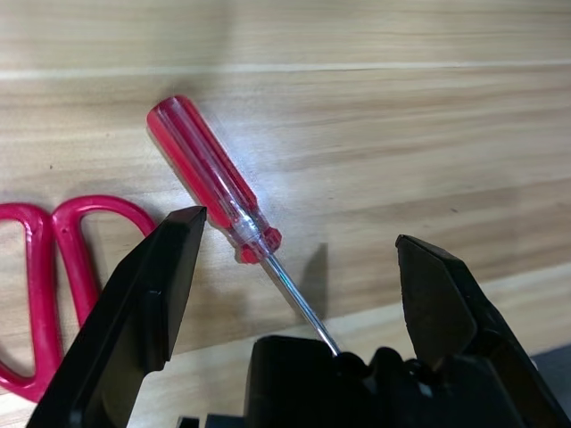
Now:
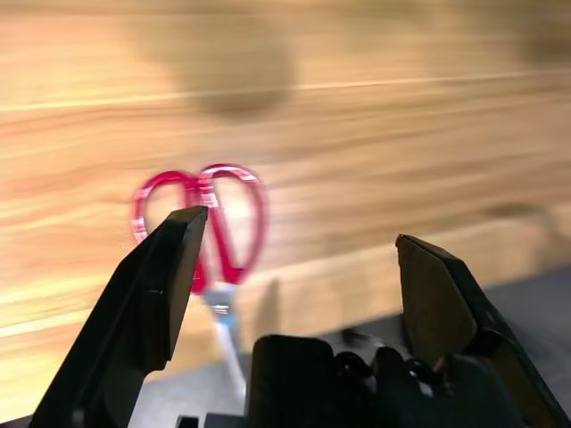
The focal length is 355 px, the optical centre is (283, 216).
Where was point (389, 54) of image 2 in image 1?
[384, 22]
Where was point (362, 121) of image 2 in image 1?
[331, 129]
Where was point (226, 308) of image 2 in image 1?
out of view
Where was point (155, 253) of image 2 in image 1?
on the gripper
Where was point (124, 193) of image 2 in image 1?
out of view
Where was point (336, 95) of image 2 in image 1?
[294, 85]
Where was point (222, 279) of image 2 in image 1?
hidden
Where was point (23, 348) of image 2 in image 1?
out of view
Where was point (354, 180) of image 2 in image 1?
[310, 223]
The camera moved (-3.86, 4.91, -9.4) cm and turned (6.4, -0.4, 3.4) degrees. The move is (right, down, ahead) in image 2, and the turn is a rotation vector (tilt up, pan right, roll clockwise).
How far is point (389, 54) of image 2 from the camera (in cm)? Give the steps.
In image 1: (384, 22)
Lens distortion: small
With the camera's turn undone = (384, 22) rotated by (-6.4, 0.4, -3.4) degrees = (371, 65)
Shift in x = 371 - 389 = -18 px
Pixels from centre = 371 - 283 = 88 px
Depth = (focal length · move right - pixels from centre · move ahead) / shift = (355 · (-3.86) - 88 · (-9.4)) / (-18) = (-1370.3 - (-827.2)) / (-18) = -543.1 / (-18) = 30.2 cm
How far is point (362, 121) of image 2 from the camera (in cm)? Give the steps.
In image 1: (331, 129)
Lens distortion: small
With the camera's turn undone = (331, 129) rotated by (-6.4, 0.4, -3.4) degrees = (329, 167)
Shift in y = 167 - 121 = 46 px
Pixels from centre = 167 - 216 = -49 px
Depth = (focal length · move down - pixels from centre · move ahead) / shift = (355 · 4.91 - (-49) · (-9.4)) / 46 = (1743.05 - 460.6) / 46 = 1282.45 / 46 = 27.9 cm
